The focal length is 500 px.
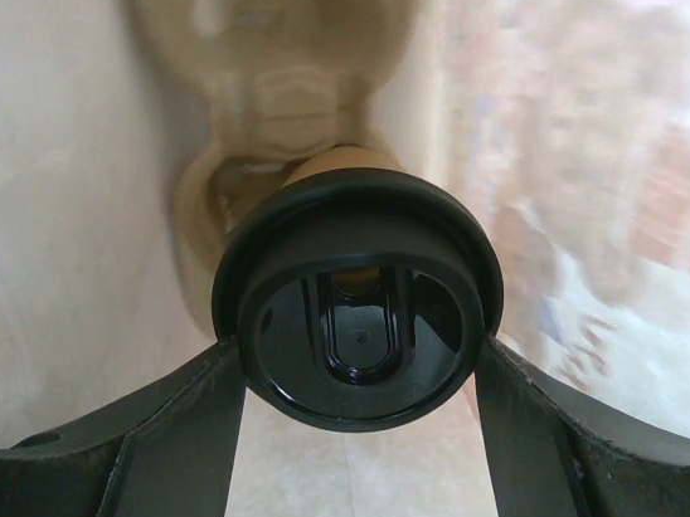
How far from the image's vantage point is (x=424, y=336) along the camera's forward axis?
136 mm

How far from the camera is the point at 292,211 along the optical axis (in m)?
0.13

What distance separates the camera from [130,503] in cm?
7.1

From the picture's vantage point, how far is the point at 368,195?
0.431 ft

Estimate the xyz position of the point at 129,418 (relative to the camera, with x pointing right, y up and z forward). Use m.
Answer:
(-0.037, -0.027, 0.084)

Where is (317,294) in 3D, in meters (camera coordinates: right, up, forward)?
(-0.007, -0.010, 0.128)

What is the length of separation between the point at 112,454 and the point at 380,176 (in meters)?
0.09

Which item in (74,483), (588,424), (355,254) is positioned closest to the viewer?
(74,483)

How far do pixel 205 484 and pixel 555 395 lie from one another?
0.07 metres

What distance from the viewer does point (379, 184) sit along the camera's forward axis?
13.0 centimetres

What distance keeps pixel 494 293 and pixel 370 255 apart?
0.05 meters

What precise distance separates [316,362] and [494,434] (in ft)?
0.17

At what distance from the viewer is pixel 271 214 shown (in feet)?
0.44

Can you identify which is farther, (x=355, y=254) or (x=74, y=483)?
(x=355, y=254)

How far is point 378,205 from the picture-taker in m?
0.13

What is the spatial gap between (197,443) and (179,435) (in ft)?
0.03

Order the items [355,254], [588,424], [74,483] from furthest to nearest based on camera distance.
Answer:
[355,254]
[588,424]
[74,483]

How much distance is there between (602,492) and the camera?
0.211 ft

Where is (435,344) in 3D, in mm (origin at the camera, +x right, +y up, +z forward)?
(25, -24, 136)

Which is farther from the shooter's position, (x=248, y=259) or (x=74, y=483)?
(x=248, y=259)

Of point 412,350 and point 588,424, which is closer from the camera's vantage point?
point 588,424

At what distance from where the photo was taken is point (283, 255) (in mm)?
123

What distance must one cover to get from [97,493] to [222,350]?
64mm
